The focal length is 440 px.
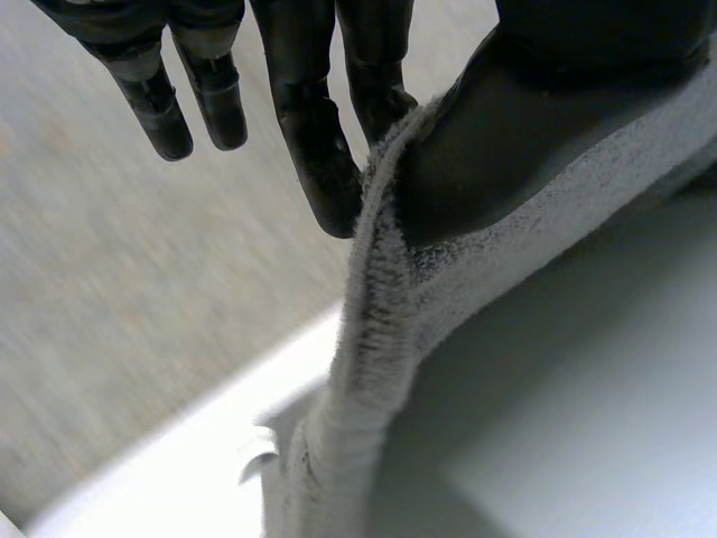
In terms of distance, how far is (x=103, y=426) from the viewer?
2.012ft

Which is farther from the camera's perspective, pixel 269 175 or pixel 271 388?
pixel 269 175

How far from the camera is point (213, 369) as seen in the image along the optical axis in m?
0.661

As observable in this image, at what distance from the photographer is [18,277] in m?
0.568

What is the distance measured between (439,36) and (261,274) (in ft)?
1.691

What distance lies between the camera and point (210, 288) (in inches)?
25.74

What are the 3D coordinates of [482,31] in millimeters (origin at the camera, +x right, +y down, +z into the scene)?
(224, -440, 796)

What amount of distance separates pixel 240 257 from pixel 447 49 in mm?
511

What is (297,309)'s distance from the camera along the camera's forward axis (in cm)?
70.3

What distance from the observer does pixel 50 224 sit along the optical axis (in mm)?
578

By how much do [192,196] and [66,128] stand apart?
0.177 metres

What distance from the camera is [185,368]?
647mm

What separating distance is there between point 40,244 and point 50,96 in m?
0.194

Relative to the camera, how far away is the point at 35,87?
0.564 meters

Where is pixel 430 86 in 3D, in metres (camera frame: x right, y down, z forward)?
(0.124, -0.325, 0.765)

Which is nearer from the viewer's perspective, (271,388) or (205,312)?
(271,388)

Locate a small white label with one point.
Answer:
(254, 455)
